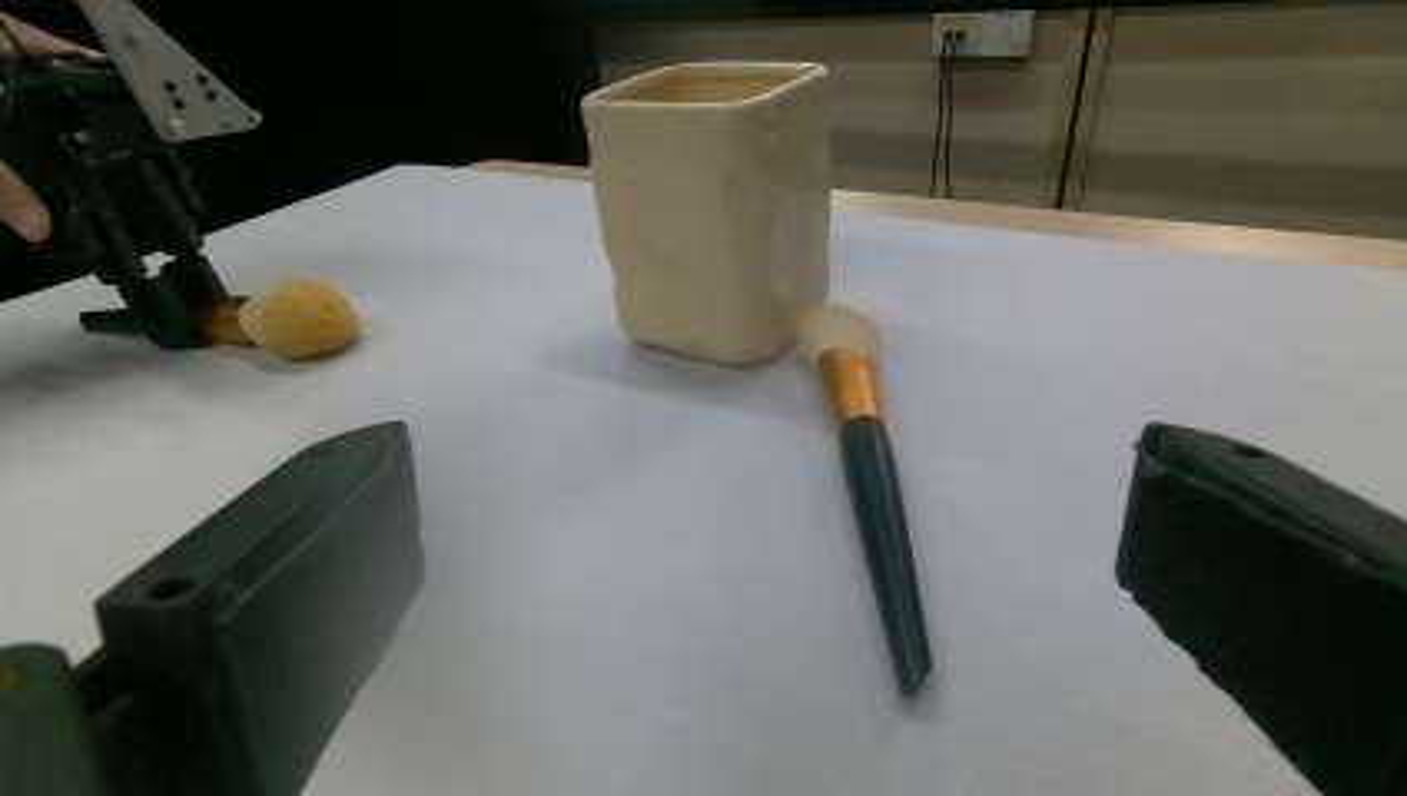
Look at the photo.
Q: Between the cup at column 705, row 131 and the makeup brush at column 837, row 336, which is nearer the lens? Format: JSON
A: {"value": "cup"}
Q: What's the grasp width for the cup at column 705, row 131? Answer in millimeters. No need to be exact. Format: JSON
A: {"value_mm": 96}
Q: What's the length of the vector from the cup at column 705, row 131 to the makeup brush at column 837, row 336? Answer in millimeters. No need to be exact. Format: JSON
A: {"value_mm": 95}
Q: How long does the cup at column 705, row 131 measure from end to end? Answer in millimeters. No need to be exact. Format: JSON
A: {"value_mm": 135}
